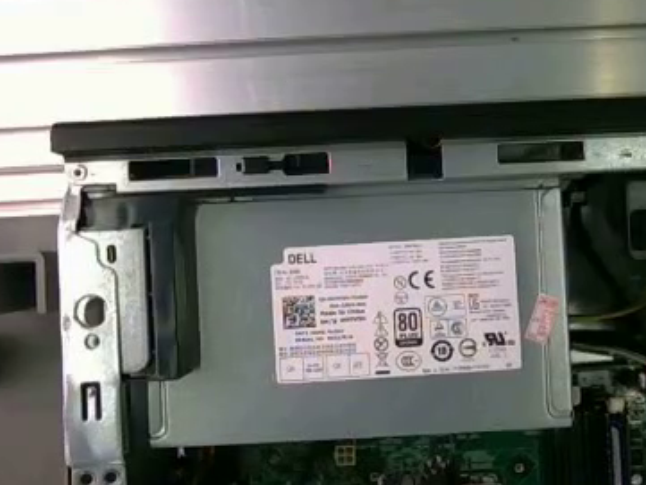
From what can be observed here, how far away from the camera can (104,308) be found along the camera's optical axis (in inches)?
8.42

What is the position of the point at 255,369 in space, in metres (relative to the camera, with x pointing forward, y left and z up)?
(0.225, 0.021, -0.040)

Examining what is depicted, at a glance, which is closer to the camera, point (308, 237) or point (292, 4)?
point (308, 237)

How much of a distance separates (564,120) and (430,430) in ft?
0.342

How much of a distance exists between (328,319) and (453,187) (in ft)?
0.188

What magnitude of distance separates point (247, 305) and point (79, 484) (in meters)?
0.071

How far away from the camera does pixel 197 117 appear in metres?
0.212

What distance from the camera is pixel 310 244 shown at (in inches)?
8.80

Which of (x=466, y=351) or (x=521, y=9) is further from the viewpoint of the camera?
(x=521, y=9)

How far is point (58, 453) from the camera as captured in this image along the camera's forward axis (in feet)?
1.245

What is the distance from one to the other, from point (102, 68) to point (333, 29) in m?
0.126

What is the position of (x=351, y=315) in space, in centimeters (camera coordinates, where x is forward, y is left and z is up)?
(22.3, -0.9, -2.3)

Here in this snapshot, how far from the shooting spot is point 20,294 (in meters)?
0.360

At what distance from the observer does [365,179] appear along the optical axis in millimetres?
214

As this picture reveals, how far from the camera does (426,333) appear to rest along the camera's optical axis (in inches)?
8.75

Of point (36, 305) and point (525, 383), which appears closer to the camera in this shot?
point (525, 383)

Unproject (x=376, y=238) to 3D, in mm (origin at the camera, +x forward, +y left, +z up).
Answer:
(222, -17, 1)

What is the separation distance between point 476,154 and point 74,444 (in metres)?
0.147

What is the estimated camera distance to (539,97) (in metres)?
0.374

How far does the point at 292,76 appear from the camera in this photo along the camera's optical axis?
38.0cm

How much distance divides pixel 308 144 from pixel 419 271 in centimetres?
5.3
